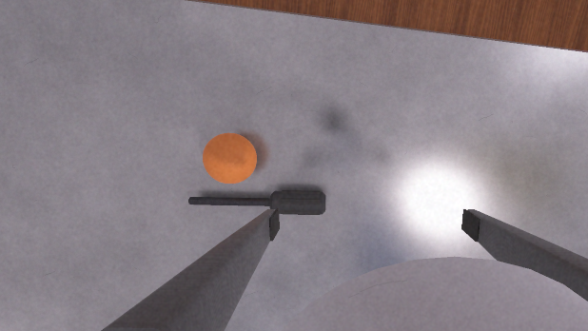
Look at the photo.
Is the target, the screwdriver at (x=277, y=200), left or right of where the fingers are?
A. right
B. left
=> B.
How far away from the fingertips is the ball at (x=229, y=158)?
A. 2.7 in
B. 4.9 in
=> B.
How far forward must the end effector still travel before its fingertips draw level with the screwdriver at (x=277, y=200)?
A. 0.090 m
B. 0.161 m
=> A.
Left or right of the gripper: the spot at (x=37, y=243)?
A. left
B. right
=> A.
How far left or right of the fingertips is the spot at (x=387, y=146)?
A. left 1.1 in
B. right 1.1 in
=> B.
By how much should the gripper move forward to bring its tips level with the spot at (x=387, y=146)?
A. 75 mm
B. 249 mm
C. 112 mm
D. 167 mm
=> C.
